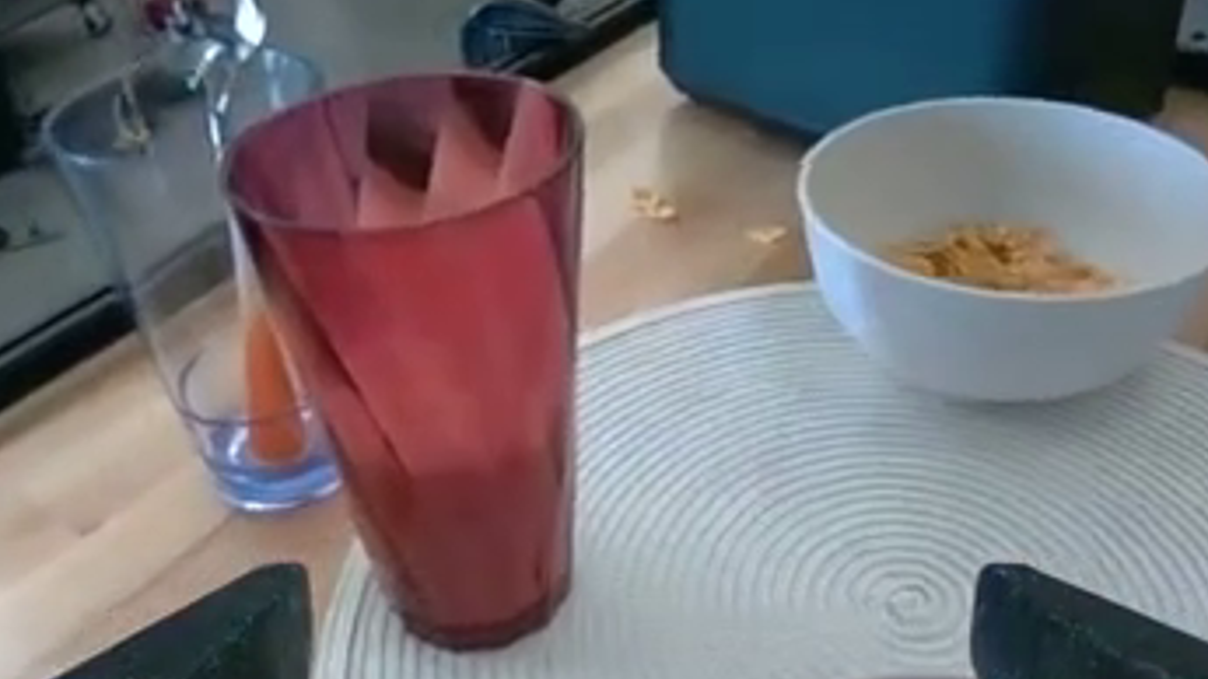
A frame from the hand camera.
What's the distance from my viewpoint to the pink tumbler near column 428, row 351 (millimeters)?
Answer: 270 millimeters
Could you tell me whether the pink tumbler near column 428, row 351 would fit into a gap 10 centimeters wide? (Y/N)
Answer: Y
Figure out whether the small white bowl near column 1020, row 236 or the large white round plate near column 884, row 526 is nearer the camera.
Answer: the large white round plate
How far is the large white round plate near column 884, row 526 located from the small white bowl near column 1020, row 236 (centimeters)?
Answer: 16.2 centimeters
